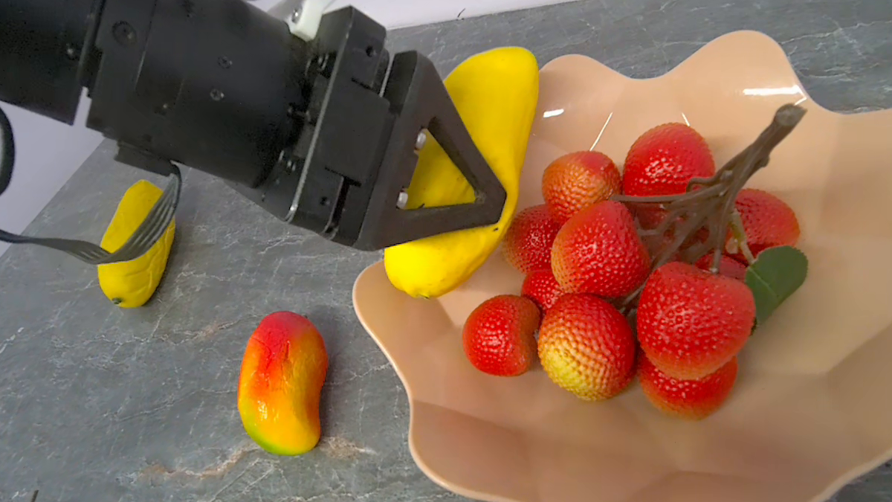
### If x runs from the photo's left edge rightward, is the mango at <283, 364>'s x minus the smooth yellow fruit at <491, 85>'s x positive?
no

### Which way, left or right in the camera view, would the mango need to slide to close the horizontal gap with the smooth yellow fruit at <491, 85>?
right

